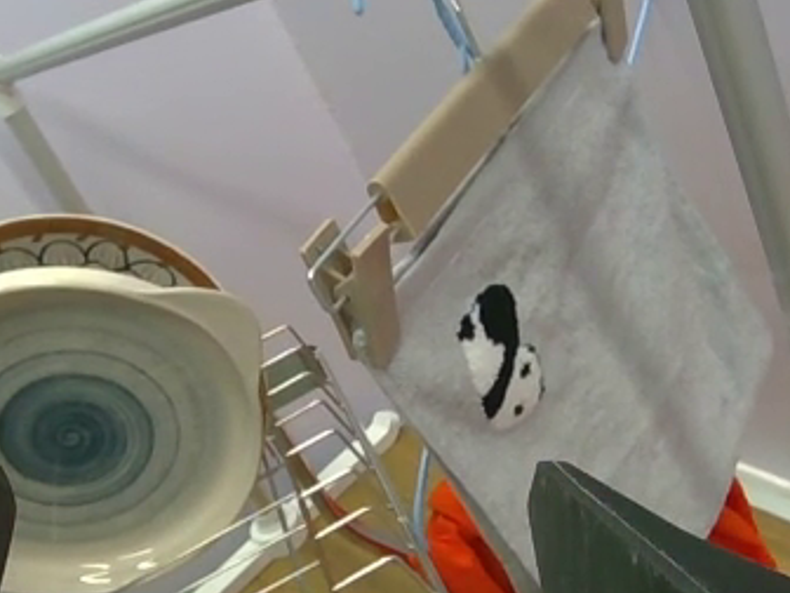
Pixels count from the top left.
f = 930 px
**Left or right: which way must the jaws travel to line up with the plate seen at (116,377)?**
Left for the plate seen at (116,377).

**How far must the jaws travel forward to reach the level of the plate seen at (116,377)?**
Around 19.8 centimeters forward.

